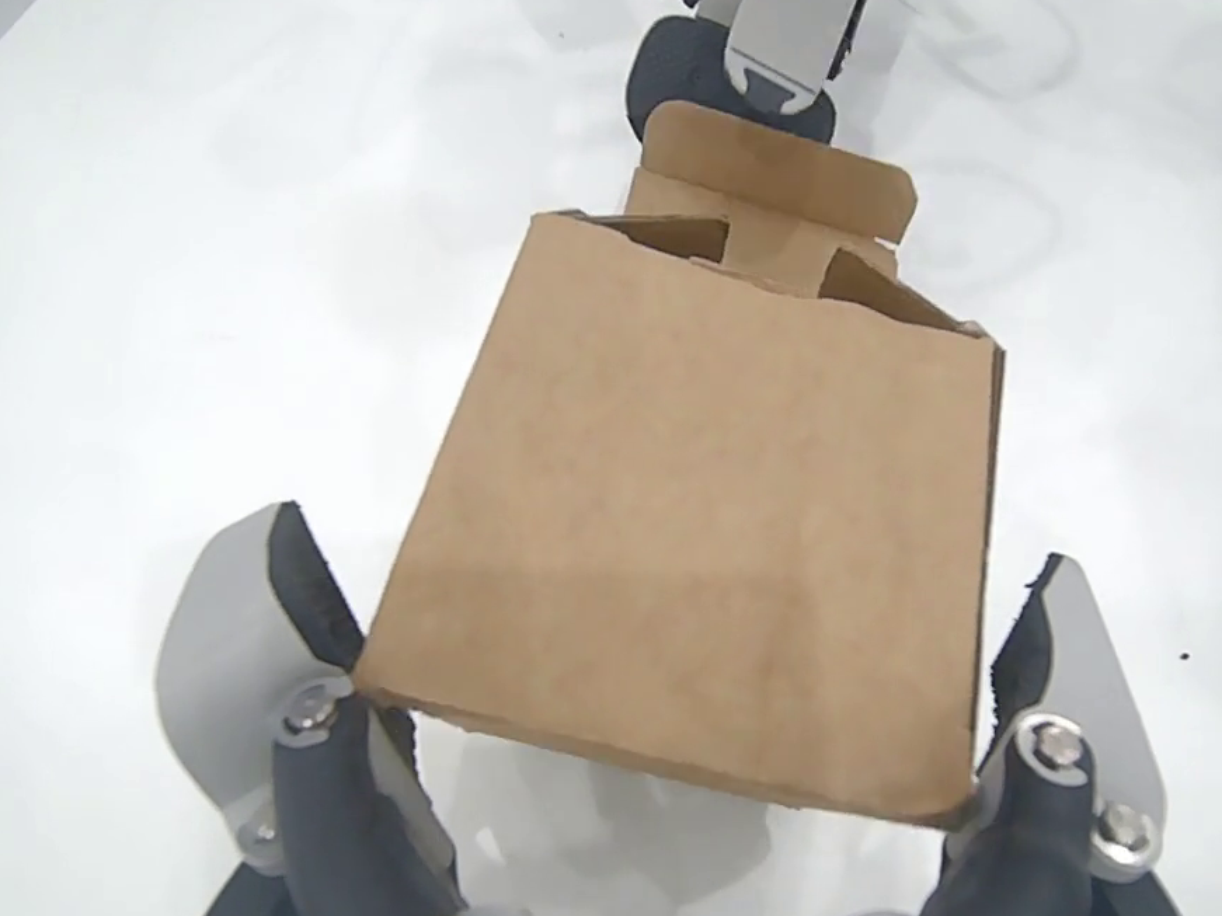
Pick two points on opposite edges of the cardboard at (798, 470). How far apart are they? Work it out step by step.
True size ~ 7.9 cm
Edge pixels: (465, 390), (989, 516)
Size in pixels = sqrt((989 - 465)**2 + (516 - 390)**2) = 539 px
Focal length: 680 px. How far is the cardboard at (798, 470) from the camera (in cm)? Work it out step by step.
Distance from the camera = focal length * true size / size in pixels = 680 * 7.9 / 539 = 10.0 cm
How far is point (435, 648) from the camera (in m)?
0.085
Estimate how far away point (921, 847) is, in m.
0.162
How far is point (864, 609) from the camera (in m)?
0.091
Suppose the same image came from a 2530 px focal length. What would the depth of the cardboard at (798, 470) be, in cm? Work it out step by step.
Distance from the camera = focal length * true size / size in pixels = 2530 * 7.9 / 539 = 37.1 cm
